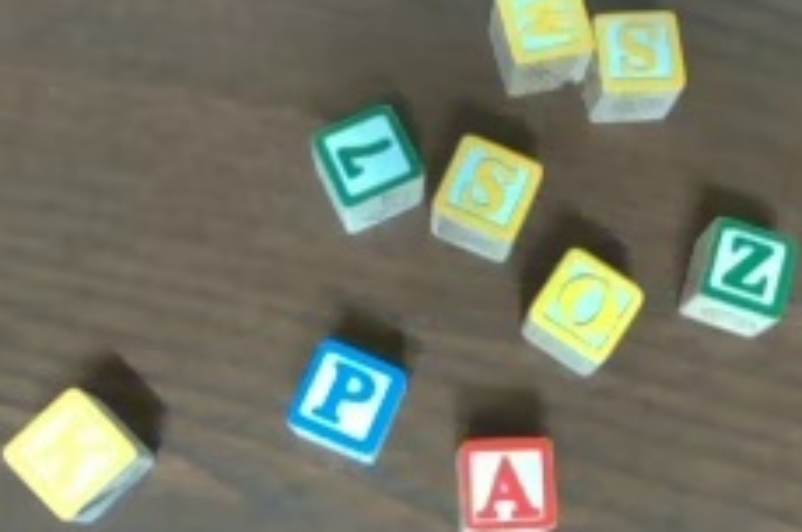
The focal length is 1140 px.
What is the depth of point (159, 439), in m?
0.384
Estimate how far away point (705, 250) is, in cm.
38.9
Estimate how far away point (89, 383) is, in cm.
38.6
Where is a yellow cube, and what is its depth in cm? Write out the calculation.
Pixel: (82, 460)
Edge pixels: (39, 497), (116, 421)
Size in the image = √((116 − 39)² + (497 − 421)²) = 108 px
Real size ≈ 3.2 cm
Distance = focal length × real size ÷ size in the image = 1140 × 3.2 ÷ 108 = 33.8 cm
